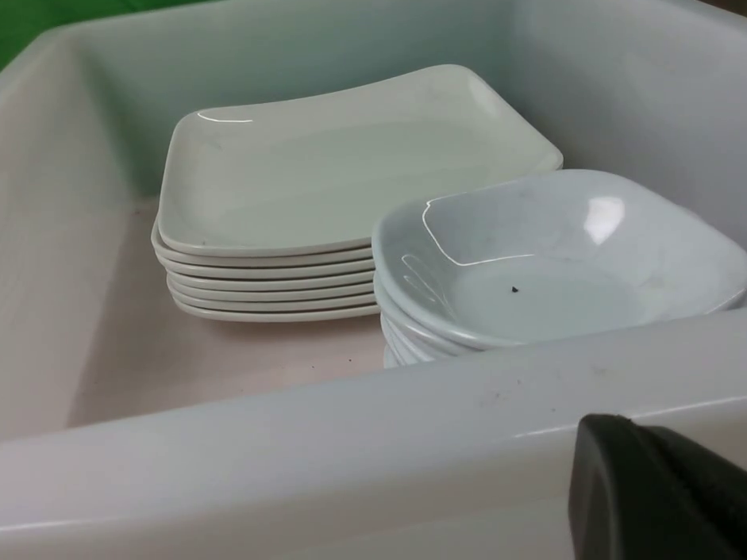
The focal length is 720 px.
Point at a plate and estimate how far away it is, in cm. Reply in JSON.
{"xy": [290, 170], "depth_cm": 50.6}
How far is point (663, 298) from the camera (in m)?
0.27
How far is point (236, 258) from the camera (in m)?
0.37
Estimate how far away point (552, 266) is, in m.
0.30
